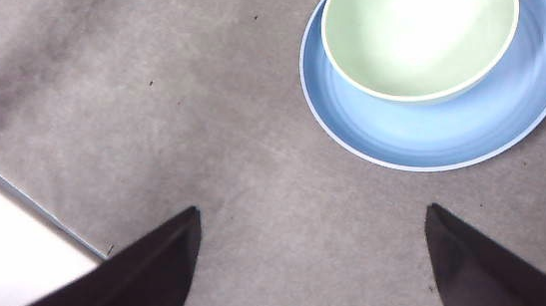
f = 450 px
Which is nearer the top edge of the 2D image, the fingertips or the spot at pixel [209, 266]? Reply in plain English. The fingertips are closer to the top edge than the spot at pixel [209, 266].
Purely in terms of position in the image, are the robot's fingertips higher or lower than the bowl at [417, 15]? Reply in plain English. In the image, the robot's fingertips appear lower than the bowl at [417, 15].
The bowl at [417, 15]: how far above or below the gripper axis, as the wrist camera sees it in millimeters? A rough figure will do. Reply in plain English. The TCP, moving up or down in the tool frame to center on the bowl at [417, 15], needs to go 10 mm up.
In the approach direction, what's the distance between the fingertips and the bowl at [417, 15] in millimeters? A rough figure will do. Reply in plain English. The fingertips would come level with the bowl at [417, 15] after a forward move of 286 mm.
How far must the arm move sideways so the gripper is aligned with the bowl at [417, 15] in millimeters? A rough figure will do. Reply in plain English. Compared with the fingertips, the bowl at [417, 15] sits off to the side by 90 mm to the right.
